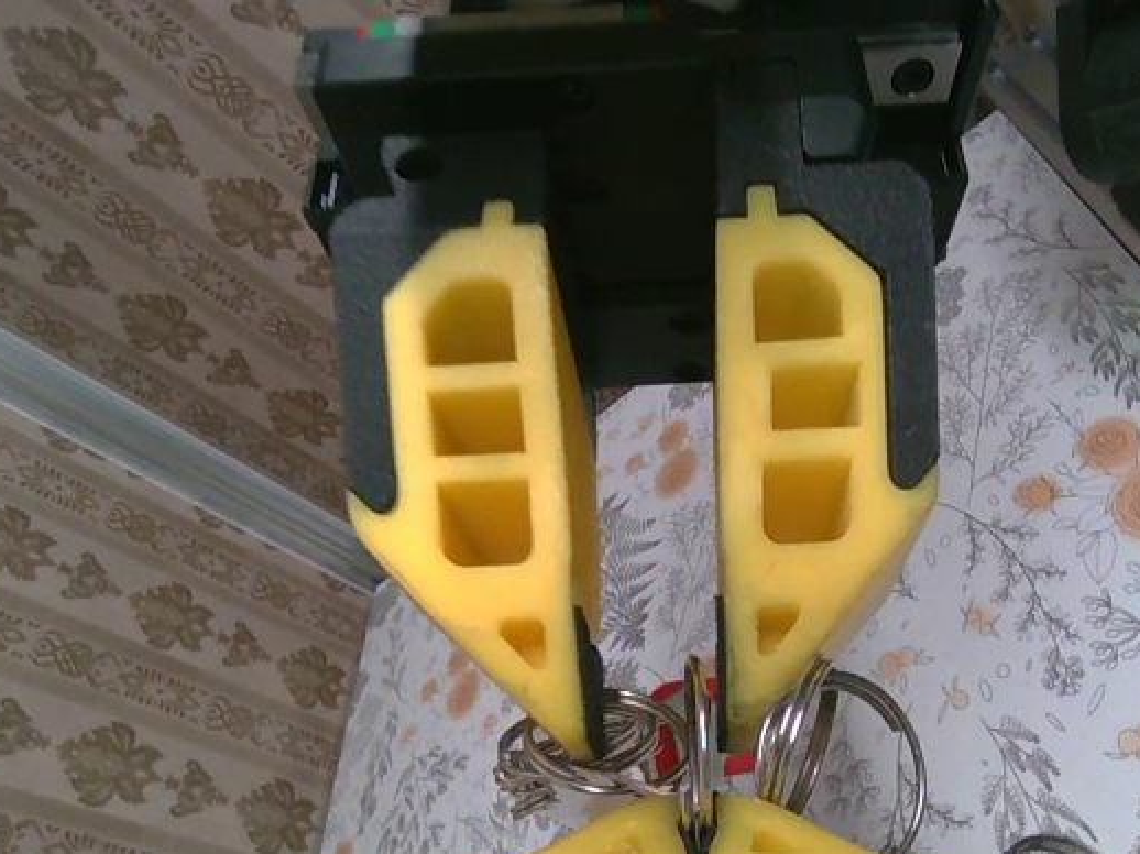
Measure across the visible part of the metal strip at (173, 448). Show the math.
Real size ≈ 5.7 cm
Edge pixels: (154, 484), (184, 430)
Size in pixels = √((184 − 154)² + (484 − 430)²) = 62 px
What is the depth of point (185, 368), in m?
0.747
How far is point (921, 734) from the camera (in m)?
0.384
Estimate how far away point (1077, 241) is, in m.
0.470
